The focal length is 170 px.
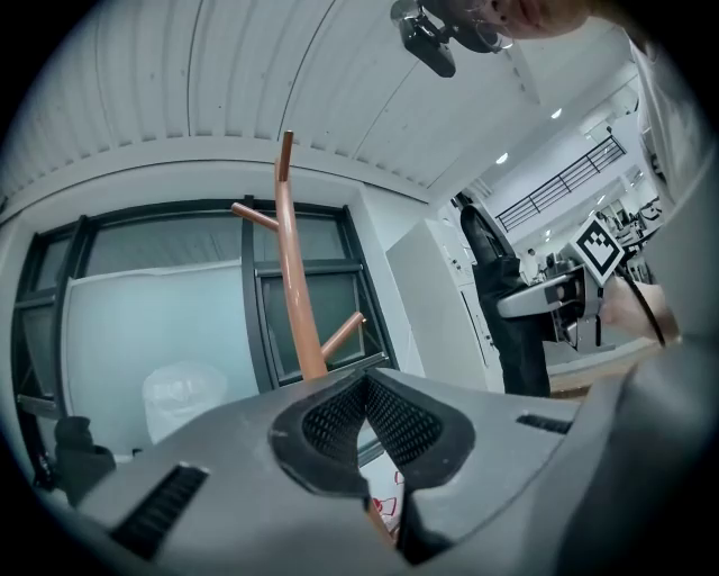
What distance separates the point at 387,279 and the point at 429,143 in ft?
5.349

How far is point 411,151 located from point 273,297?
6.605 ft

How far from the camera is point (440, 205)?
2207 millimetres

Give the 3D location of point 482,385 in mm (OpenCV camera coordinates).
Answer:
(646, 526, 715)

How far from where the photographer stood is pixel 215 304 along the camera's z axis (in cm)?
91.2

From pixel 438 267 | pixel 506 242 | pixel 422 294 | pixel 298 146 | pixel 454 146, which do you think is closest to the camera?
pixel 506 242

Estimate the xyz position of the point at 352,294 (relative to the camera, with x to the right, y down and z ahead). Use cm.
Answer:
(-8.1, 6.9, 152.3)

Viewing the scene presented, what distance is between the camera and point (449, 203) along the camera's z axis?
2.807 m

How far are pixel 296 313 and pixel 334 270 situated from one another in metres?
1.159

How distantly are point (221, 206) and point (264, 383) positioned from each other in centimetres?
141.0

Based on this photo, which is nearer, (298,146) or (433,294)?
(433,294)

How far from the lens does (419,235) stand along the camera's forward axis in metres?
1.006

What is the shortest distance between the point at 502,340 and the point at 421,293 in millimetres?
892

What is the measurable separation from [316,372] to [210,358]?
1104 millimetres

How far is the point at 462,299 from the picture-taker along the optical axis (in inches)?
32.52

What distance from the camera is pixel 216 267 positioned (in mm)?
987

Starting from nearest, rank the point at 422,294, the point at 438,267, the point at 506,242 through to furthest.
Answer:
the point at 506,242, the point at 438,267, the point at 422,294

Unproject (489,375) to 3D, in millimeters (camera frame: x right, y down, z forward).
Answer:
(690, 478, 725)

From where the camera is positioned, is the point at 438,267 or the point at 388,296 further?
the point at 388,296

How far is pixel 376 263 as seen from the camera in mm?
1393

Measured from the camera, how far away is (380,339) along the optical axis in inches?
52.28

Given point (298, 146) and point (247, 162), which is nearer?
point (247, 162)

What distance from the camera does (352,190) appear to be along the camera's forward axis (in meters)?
1.527
